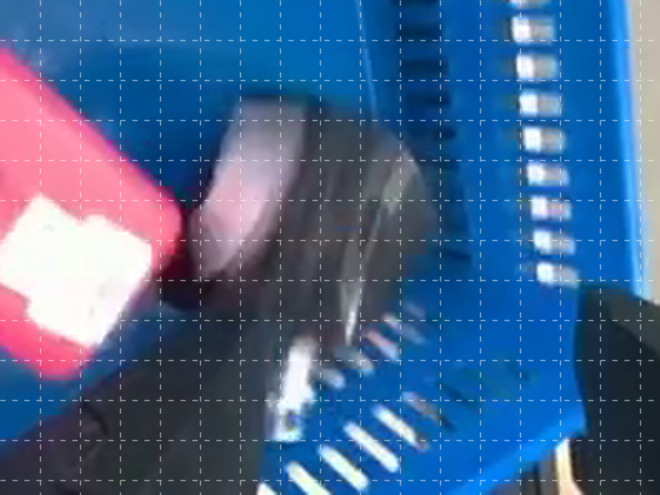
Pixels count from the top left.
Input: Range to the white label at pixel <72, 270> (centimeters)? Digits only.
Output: 13.2
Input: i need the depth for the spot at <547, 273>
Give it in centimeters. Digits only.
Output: 18.6
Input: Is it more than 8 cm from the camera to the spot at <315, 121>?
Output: Yes.
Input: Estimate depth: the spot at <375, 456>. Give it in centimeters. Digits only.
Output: 16.4
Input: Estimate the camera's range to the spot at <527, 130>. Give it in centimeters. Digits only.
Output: 17.6
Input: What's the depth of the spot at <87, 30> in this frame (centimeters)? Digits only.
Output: 15.9
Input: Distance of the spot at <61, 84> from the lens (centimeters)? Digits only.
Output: 15.8
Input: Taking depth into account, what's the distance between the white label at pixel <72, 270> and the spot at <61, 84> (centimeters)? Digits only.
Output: 4.2
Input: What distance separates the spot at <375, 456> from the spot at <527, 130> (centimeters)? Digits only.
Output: 6.7
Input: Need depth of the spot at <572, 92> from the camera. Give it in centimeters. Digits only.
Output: 16.5
